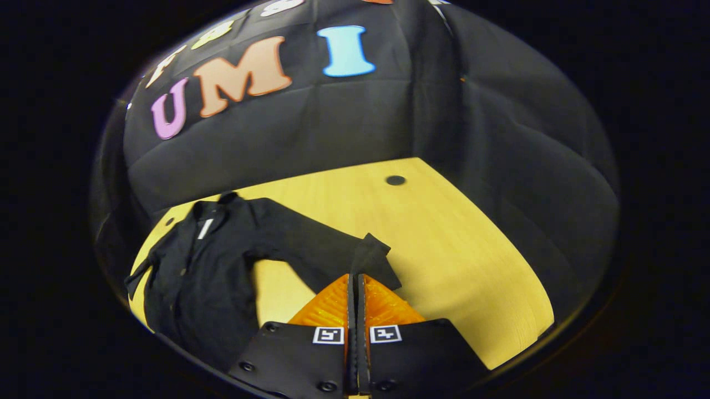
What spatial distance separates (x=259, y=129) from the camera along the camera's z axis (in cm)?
51.4

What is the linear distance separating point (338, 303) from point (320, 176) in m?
0.544

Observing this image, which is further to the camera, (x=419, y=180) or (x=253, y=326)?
(x=419, y=180)

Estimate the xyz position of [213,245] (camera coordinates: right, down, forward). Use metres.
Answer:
(-0.320, 0.075, 0.329)

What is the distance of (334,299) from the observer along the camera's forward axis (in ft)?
0.336

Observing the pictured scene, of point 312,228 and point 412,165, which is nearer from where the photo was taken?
point 312,228

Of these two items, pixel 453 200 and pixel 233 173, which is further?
pixel 233 173

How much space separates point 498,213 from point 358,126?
0.752 meters

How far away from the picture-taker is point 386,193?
1.482 feet

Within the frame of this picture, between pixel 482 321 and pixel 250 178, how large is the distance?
81.8 cm

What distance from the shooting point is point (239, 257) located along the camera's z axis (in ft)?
0.971

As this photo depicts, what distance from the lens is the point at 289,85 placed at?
429 millimetres

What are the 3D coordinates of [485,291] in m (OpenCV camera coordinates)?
(0.203, 0.129, 0.199)

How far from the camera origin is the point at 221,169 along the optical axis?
1.898ft

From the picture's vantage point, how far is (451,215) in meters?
0.355

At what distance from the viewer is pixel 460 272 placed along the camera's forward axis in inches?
9.45

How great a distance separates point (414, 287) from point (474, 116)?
78.2cm
